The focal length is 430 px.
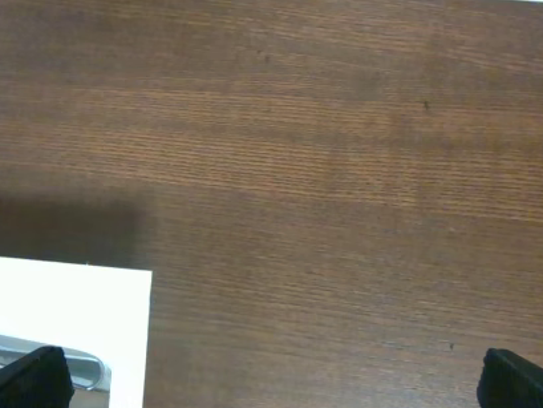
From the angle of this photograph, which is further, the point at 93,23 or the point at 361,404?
the point at 93,23

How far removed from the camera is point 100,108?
30.3 centimetres

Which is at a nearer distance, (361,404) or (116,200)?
(361,404)

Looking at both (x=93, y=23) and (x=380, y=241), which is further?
(x=93, y=23)

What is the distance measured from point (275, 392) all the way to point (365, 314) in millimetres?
77

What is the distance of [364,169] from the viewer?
0.948ft

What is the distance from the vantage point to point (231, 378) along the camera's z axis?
0.915 feet

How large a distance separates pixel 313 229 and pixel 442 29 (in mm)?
163

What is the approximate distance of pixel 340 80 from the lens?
0.30 meters

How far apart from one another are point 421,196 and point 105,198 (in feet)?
0.70

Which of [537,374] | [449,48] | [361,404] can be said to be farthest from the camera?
[449,48]

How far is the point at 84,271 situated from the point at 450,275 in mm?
225

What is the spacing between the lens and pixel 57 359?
9.0cm

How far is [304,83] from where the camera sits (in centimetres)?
29.7

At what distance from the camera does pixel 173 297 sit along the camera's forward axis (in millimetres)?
286

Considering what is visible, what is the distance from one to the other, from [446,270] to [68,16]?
0.32m

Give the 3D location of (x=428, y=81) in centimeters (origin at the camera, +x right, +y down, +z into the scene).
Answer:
(10.6, -8.3, 29.3)

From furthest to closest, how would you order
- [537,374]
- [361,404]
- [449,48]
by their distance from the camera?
[449,48] > [361,404] > [537,374]

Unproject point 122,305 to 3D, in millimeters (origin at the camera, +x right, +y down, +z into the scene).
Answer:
(-82, 56, 237)

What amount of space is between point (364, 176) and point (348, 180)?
11 millimetres

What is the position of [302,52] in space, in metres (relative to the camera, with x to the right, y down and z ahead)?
(0.021, -0.105, 0.299)

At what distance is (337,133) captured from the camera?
292 millimetres

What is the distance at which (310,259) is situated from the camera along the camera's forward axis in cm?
28.5
